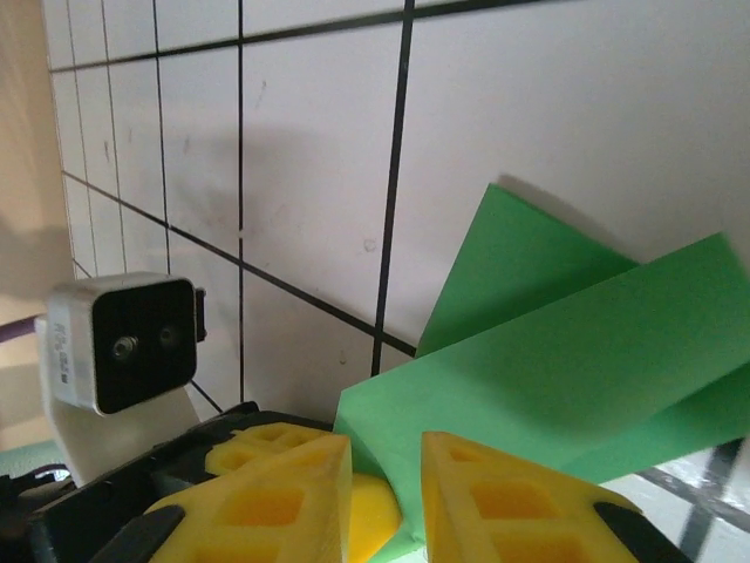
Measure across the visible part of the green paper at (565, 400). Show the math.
Real size: about 3.2 cm
Opposite edges: (521, 316), (592, 449)
Size in the image = sqrt((592 - 521)^2 + (449 - 316)^2) = 151 px
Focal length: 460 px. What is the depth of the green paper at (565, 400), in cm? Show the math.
Distance = focal length * real size / size in the image = 460 * 3.2 / 151 = 9.7 cm
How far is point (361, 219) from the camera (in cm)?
16.0
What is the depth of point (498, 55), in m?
0.11
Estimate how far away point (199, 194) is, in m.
0.25
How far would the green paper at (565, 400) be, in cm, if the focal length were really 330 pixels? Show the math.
Distance = focal length * real size / size in the image = 330 * 3.2 / 151 = 7.0 cm
